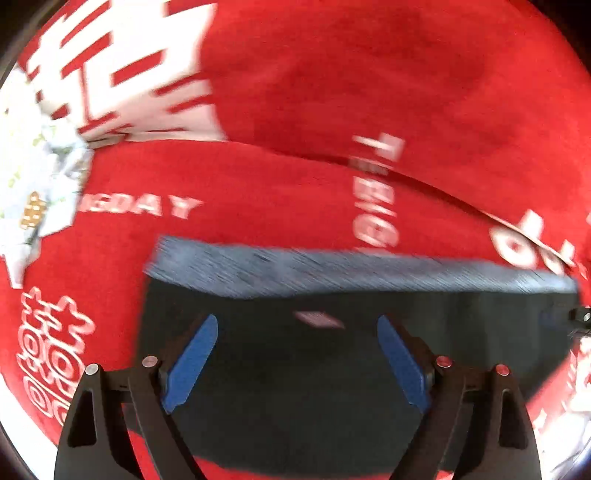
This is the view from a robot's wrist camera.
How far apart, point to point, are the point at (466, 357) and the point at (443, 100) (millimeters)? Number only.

221

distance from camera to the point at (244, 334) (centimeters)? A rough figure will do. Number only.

15

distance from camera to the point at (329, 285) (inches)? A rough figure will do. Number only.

6

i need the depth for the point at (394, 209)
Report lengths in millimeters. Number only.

210

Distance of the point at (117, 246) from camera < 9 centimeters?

no

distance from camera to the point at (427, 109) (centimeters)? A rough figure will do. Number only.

14

